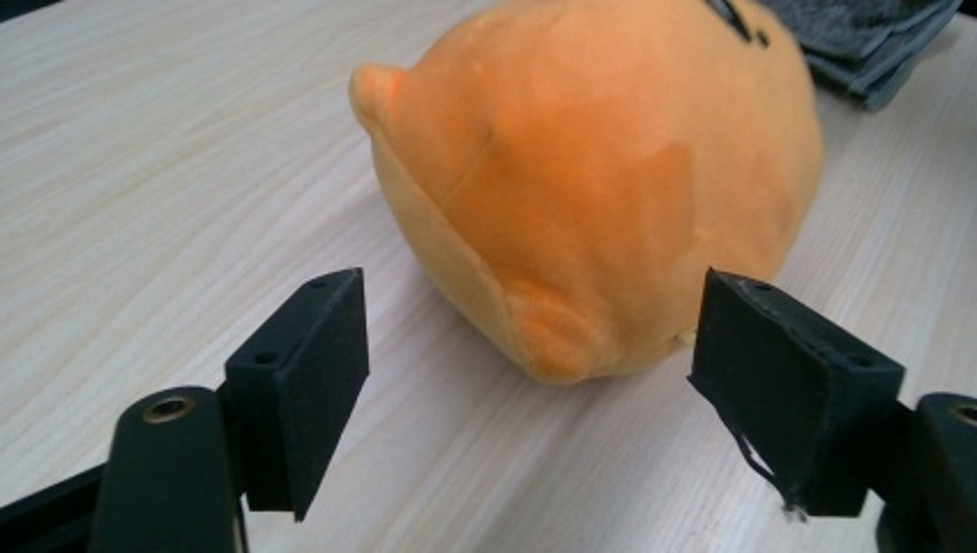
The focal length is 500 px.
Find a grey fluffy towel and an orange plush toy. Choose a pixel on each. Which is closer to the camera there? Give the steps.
Grey fluffy towel: pixel (862, 38), depth ≈ 29.5 cm
Orange plush toy: pixel (595, 132), depth ≈ 12.3 cm
Compare the depths: 12.3 < 29.5
Answer: orange plush toy
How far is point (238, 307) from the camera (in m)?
0.195
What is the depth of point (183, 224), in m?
0.217
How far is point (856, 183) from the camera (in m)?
0.249
